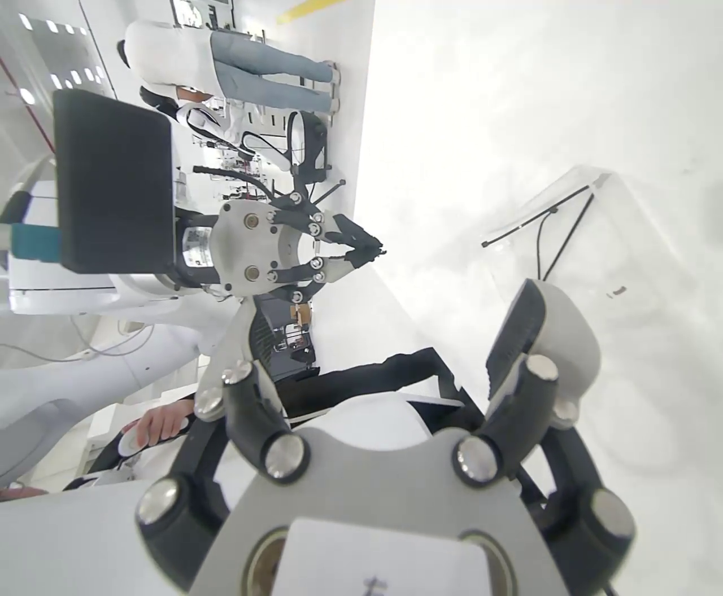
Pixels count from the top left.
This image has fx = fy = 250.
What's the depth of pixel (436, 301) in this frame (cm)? 34.5 centimetres, roughly.
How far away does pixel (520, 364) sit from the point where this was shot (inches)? 3.0 inches from the camera.
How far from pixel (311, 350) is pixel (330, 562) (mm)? Just about 5390 millimetres.
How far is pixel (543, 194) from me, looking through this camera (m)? Looks like 0.206 metres.
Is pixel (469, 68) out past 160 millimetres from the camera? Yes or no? yes
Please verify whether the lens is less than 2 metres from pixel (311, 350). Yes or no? no
